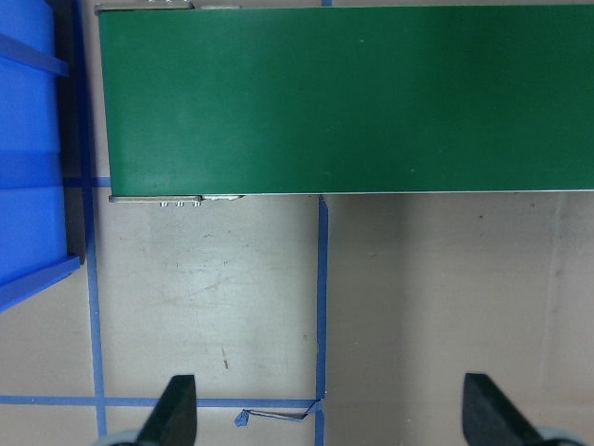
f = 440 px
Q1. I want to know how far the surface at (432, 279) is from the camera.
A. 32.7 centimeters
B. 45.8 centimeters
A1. B. 45.8 centimeters

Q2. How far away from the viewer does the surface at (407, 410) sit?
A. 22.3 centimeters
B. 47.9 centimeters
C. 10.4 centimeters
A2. B. 47.9 centimeters

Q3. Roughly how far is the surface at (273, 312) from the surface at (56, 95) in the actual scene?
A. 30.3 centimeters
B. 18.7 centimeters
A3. A. 30.3 centimeters

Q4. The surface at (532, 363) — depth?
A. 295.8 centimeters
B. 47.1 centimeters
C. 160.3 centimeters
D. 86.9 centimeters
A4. B. 47.1 centimeters

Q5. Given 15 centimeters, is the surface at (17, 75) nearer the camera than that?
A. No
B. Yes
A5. A. No

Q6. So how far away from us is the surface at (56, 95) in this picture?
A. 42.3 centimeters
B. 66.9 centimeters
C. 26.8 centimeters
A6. A. 42.3 centimeters

